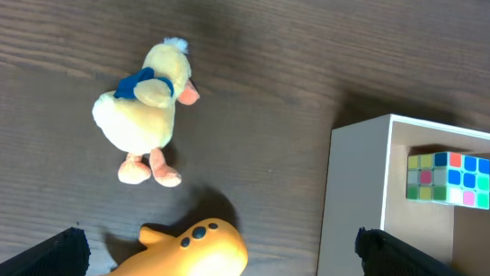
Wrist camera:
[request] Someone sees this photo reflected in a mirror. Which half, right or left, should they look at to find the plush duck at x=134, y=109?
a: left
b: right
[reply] b
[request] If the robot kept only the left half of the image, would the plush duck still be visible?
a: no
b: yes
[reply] b
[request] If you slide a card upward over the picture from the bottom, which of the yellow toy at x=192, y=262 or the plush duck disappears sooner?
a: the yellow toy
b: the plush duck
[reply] a
